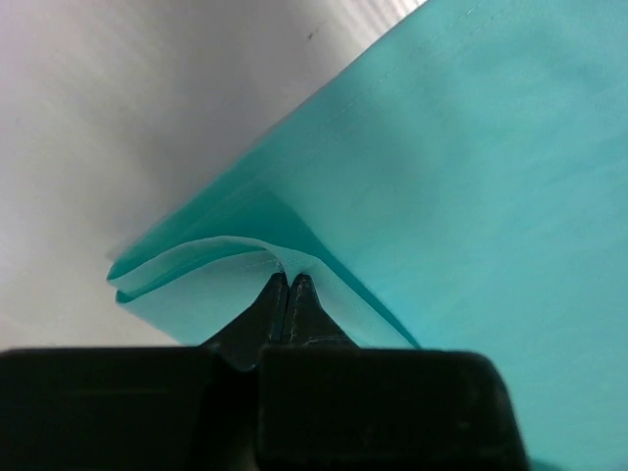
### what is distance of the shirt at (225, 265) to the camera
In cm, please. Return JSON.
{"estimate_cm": 18.6}

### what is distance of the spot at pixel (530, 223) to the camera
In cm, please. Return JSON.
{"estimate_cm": 18.2}

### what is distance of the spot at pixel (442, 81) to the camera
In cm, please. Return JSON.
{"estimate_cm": 14.0}

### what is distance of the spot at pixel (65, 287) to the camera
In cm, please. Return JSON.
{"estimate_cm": 19.6}

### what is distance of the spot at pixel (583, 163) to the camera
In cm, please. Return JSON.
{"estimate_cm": 16.3}

